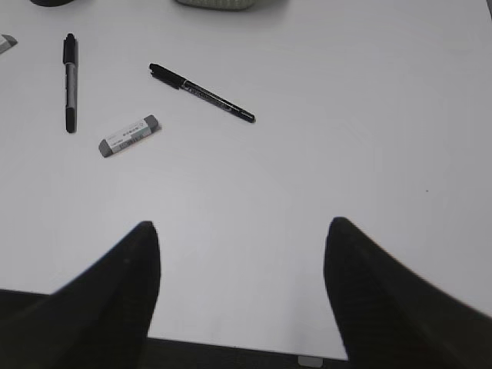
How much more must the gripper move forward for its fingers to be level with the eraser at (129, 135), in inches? About 10.6 inches
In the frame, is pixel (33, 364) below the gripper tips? Yes
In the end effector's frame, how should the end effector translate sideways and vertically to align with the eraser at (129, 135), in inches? Left: 4.4 inches; down: 2.1 inches
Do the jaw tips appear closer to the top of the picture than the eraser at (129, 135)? No
